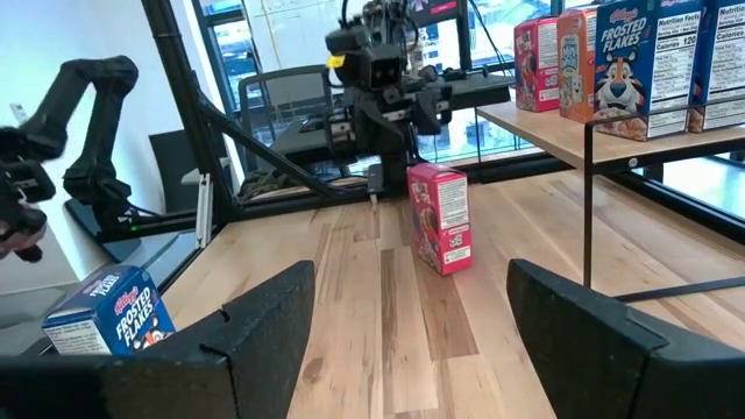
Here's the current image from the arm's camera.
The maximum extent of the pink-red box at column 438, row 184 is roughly 13.2 cm.
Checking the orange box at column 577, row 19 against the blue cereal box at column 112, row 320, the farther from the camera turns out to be the orange box.
